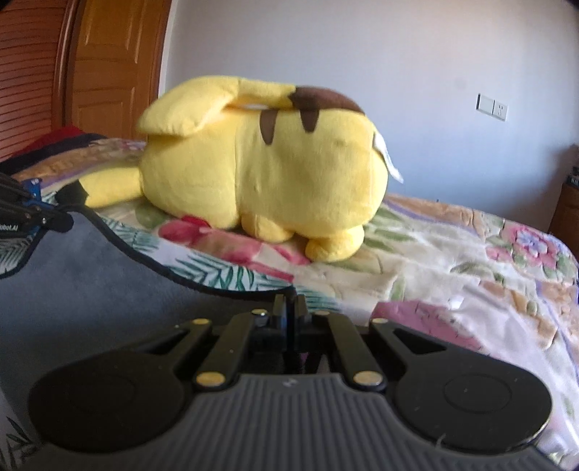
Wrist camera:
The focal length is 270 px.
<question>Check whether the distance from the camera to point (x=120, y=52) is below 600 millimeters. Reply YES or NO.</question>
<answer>NO</answer>
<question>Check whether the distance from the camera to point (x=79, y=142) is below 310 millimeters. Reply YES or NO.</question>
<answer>NO</answer>
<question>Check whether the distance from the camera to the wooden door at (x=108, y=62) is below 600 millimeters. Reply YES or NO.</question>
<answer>NO</answer>
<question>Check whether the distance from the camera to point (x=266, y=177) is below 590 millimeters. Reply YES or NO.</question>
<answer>YES</answer>
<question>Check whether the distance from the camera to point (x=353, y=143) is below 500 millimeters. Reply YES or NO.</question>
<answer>YES</answer>
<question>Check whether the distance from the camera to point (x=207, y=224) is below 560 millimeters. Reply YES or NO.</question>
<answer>YES</answer>
